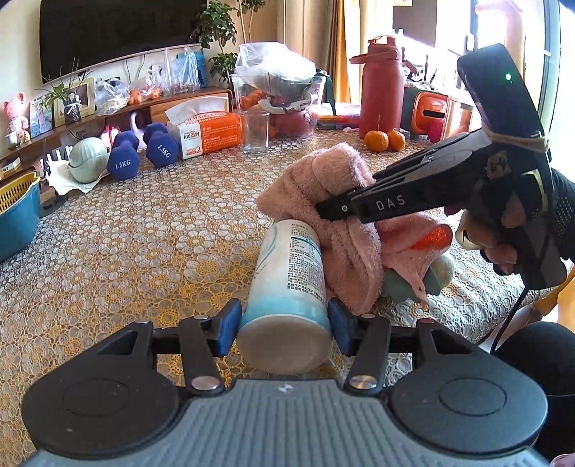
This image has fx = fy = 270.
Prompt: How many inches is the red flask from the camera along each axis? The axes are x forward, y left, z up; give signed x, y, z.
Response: (19.0, -8.3, 13.8)

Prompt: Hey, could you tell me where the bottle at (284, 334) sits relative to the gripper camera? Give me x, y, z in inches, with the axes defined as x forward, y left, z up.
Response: (4.4, 0.0, -1.6)

